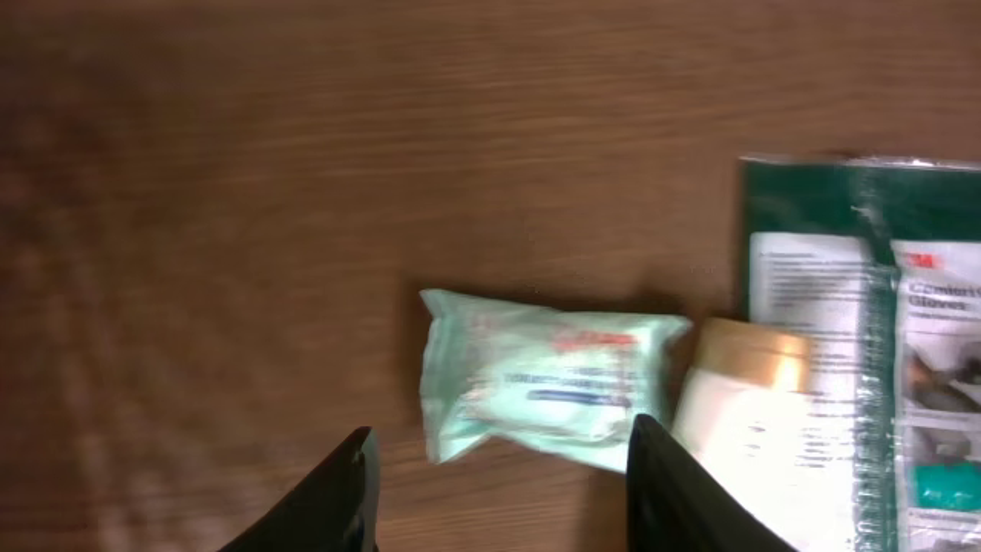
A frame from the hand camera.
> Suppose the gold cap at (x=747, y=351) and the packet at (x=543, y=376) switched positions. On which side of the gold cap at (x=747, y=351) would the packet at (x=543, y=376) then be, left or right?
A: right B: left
A: right
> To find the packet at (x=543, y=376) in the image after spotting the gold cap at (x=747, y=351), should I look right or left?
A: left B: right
A: left
